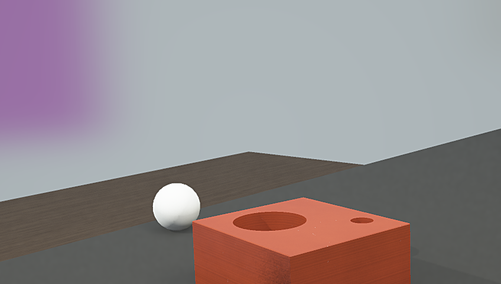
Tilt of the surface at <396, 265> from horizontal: 90 deg
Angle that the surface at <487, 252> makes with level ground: 0 deg
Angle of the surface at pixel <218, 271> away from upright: 0 deg
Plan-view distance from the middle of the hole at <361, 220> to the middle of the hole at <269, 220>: 60 mm
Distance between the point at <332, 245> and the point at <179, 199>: 237 mm
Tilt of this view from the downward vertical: 82 deg
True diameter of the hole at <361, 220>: 15 mm
